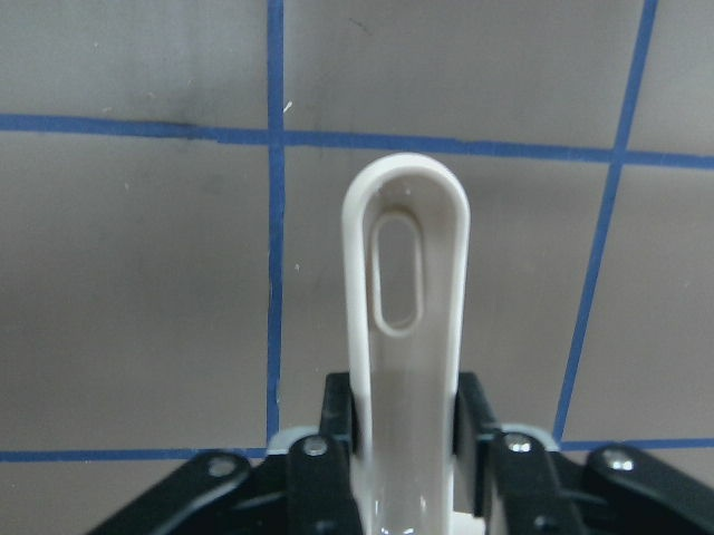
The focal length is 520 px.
depth separation the point at (360, 288) to the point at (177, 35) ... 18.3 cm
lens-to-point at (544, 401) distance ... 42.8 cm
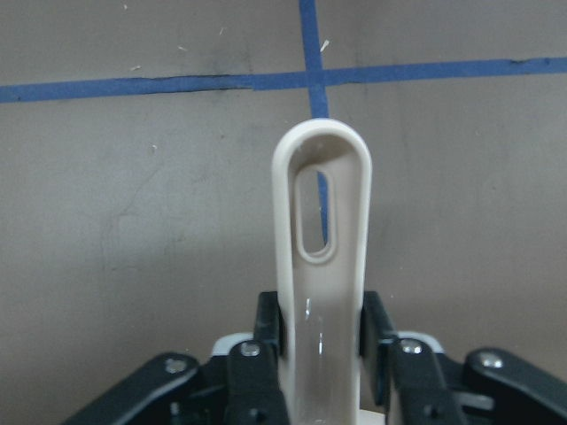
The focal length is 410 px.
depth separation the point at (553, 397) to the point at (75, 229) ... 14.3 cm
lens-to-point at (223, 121) distance ... 24.0 cm
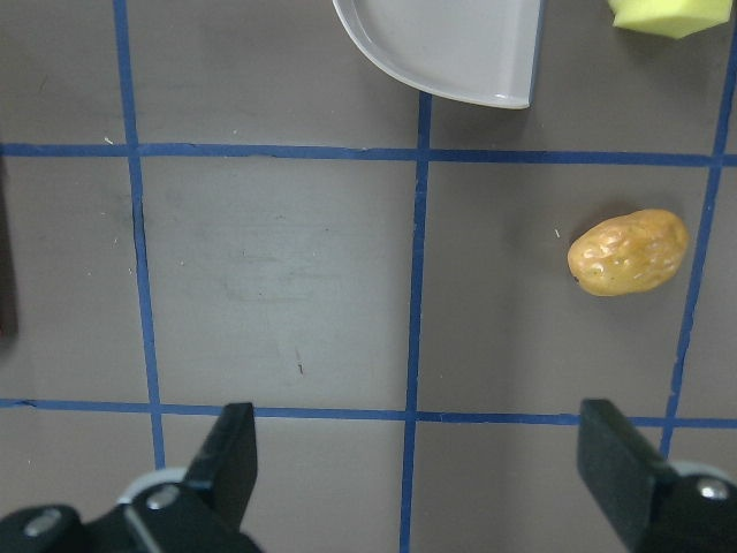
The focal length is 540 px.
depth separation the point at (514, 236) to the point at (349, 502) ... 7.0 cm
lens-to-point at (279, 454) distance ... 51.5 cm
